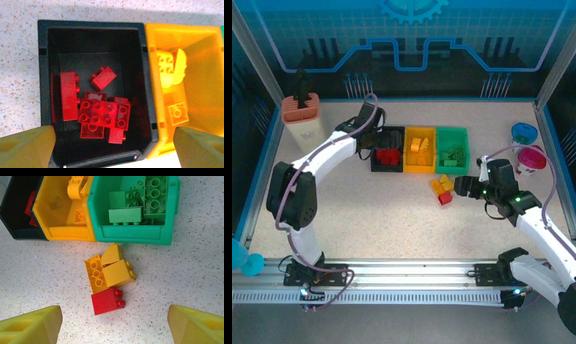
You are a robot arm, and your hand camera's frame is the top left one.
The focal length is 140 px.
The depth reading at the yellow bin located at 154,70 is 0.160 m.
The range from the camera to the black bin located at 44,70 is 0.133 m.
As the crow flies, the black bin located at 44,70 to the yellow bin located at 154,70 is 0.119 m.
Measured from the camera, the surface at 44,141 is 0.080 m away.
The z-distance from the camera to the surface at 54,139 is 0.093 m.
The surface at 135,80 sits 0.180 m from the camera.
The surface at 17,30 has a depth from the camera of 0.204 m.
